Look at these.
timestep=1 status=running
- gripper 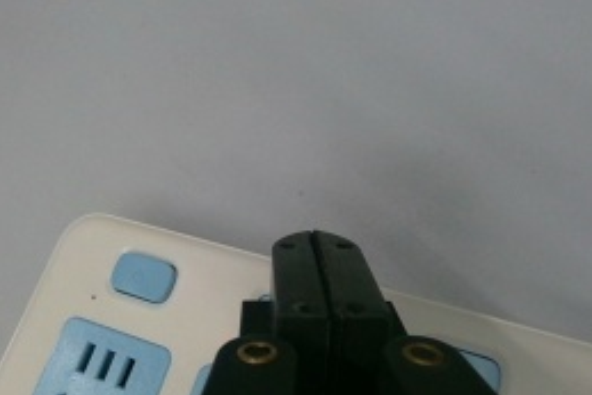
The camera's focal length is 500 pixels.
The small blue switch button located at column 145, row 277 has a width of 1.2 centimeters.
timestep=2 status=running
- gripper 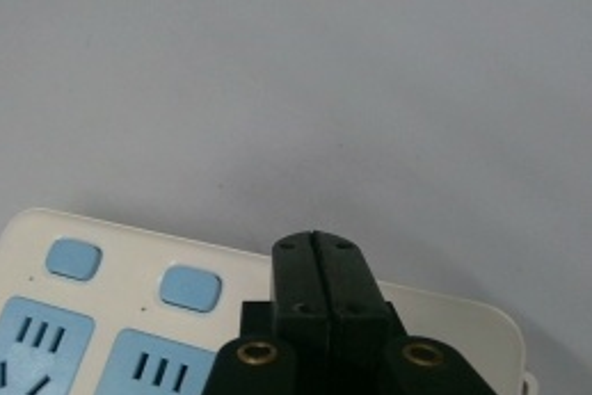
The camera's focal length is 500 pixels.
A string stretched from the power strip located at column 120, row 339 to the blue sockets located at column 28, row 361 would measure 3.0 centimeters.
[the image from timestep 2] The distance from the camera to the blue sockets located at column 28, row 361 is 15.0 centimeters.
